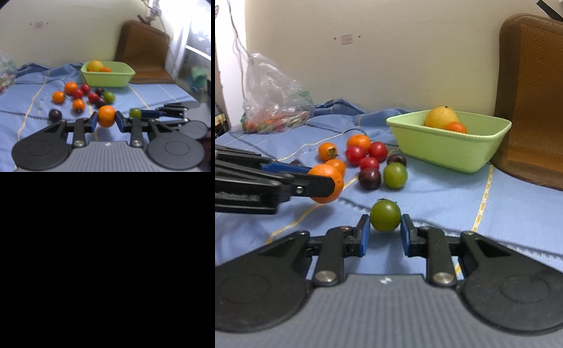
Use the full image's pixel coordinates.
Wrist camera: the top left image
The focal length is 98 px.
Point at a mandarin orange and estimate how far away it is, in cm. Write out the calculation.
Location: (106, 113)
Edges: (106, 127), (106, 105)
Span in pixels = 127 - 105 = 22 px
True span ≈ 3.5 cm
Depth = focal length × true span / span in pixels = 98 × 3.5 / 22 = 15.6 cm
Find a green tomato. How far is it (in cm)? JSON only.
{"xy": [135, 112], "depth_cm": 18.7}
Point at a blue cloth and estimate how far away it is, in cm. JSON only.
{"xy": [151, 95], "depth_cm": 31.6}
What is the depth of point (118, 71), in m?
0.431
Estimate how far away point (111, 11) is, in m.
0.314
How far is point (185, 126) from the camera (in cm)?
9.9
